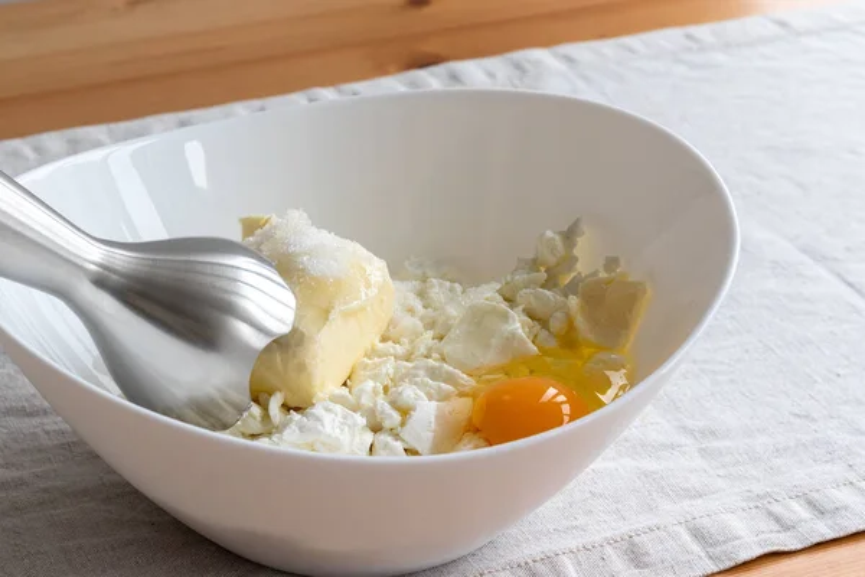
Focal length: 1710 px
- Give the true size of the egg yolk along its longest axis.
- About 0.037 m.
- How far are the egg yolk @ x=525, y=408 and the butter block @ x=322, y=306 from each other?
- About 0.079 m.
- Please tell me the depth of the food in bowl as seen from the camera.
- About 0.612 m.
